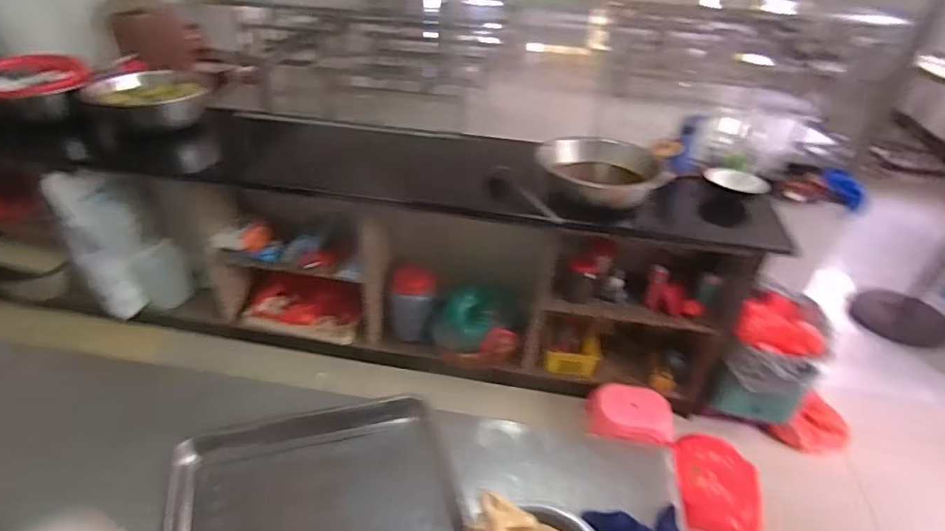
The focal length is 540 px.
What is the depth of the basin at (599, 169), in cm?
173.3
